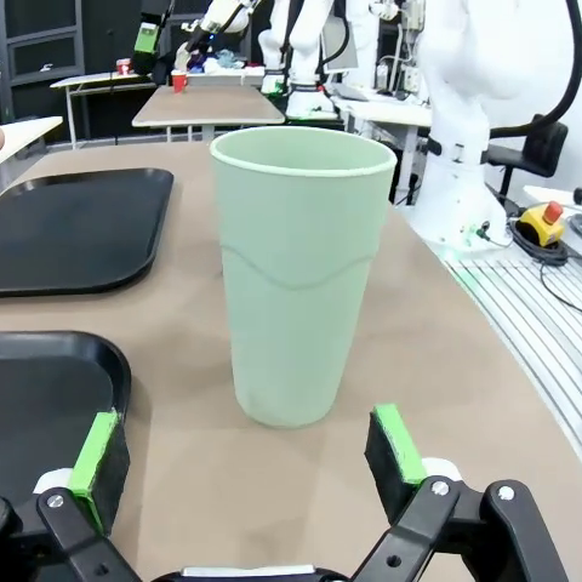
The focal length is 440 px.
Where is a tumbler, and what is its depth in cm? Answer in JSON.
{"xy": [301, 273], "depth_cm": 19.2}
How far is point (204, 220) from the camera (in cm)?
51.9
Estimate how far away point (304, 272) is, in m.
0.19
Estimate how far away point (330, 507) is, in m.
0.21
